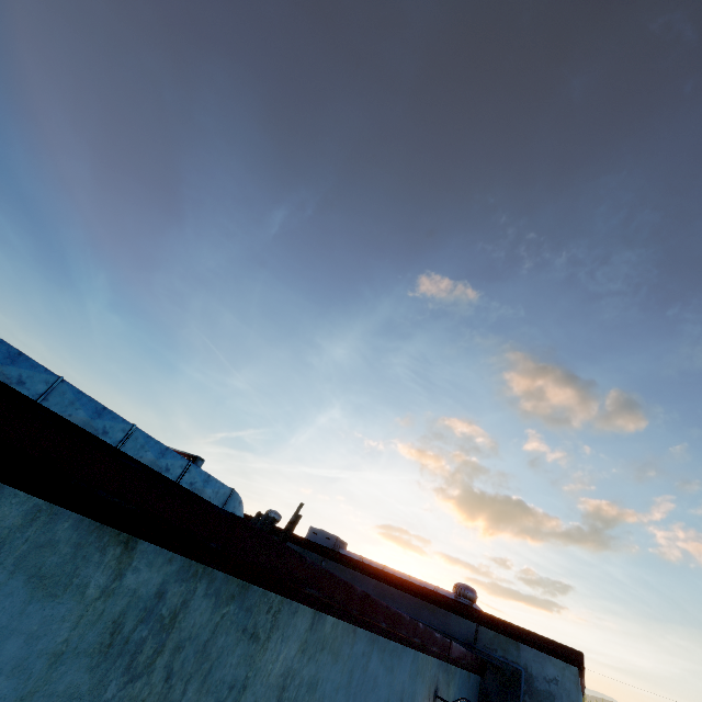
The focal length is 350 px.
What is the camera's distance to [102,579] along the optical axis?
1514mm

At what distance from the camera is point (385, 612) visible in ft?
11.4

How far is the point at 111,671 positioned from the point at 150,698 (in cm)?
31

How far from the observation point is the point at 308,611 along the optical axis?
2.64 m

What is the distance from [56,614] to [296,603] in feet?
5.19

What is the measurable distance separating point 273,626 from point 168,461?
322 centimetres

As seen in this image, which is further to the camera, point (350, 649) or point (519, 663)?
point (519, 663)

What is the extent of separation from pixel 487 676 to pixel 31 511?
8.97 m

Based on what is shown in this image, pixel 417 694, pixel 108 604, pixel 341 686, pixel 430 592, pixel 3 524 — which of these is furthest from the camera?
pixel 430 592

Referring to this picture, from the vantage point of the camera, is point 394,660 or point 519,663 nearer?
point 394,660

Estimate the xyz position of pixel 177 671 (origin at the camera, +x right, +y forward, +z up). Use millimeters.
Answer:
(-889, 1794, -1640)

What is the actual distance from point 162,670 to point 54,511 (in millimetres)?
1042

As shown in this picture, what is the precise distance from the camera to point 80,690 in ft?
4.76

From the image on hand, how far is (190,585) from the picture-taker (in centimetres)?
185

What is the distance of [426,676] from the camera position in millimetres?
4582

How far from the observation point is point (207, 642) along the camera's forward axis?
194cm

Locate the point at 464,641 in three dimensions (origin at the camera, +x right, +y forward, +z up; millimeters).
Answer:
(2369, 7324, -6054)

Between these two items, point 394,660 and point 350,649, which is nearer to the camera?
point 350,649

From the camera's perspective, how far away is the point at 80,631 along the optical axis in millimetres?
1450

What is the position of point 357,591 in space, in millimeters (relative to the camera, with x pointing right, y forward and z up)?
(52, 3029, -2078)

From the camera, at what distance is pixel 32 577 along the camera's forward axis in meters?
1.32

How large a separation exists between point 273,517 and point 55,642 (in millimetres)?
10797

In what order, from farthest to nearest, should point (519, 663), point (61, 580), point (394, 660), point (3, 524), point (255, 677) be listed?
point (519, 663)
point (394, 660)
point (255, 677)
point (61, 580)
point (3, 524)
